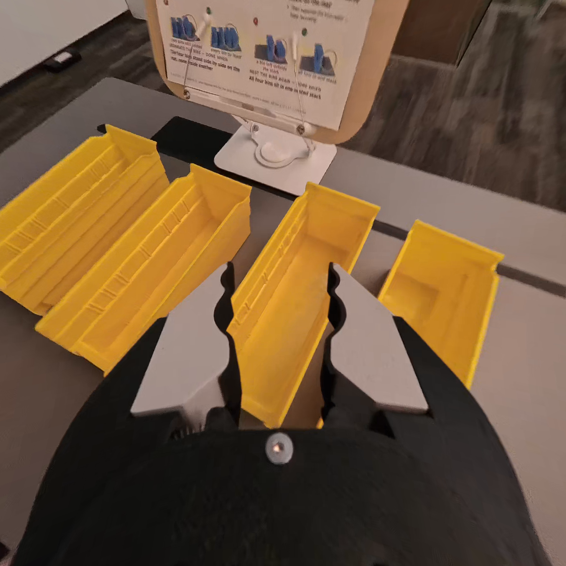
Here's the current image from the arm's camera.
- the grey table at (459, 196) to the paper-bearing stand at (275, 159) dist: 36.0 cm
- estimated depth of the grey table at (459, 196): 44.7 cm
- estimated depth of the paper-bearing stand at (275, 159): 48.3 cm
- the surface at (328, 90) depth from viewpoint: 29.5 cm
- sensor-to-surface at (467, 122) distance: 162.6 cm
